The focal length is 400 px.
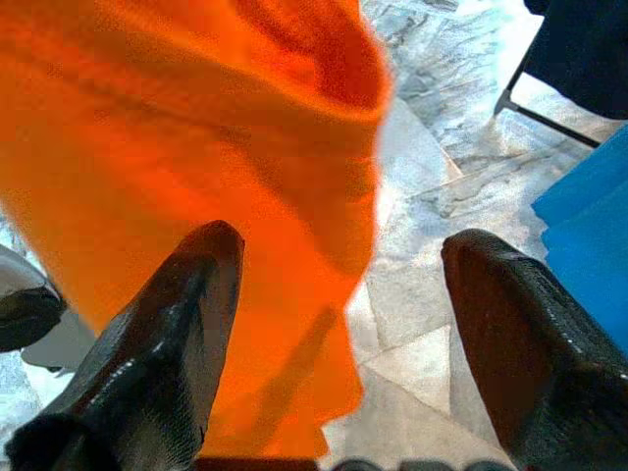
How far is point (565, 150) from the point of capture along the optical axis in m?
0.945

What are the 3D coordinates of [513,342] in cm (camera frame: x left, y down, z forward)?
(-3.4, 1.9, 6.8)

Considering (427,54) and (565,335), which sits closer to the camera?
(565,335)

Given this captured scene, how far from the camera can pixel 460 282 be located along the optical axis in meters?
0.093

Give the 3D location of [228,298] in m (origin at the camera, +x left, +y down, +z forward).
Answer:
(0.018, 0.014, 0.084)

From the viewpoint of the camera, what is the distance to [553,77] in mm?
513

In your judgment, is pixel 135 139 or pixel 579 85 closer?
pixel 135 139

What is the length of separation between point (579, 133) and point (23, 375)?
1285 millimetres

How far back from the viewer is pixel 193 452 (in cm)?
6.8

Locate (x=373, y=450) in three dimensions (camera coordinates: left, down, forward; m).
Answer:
(-0.097, 0.365, 0.662)

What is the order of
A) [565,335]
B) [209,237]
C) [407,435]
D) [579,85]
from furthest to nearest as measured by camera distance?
[407,435]
[579,85]
[209,237]
[565,335]

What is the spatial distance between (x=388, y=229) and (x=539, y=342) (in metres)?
0.815

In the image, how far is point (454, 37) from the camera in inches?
46.79

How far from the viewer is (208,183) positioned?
4.18 inches

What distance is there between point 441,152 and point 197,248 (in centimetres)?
96.2

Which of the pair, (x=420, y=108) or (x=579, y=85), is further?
(x=420, y=108)

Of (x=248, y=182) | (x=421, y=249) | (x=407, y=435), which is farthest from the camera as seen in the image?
(x=421, y=249)

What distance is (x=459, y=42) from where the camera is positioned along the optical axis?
1.176m

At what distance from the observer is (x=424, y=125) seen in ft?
3.316

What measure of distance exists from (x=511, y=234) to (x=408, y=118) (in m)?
0.391

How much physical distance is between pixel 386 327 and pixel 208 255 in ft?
2.385

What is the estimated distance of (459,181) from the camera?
0.919 meters
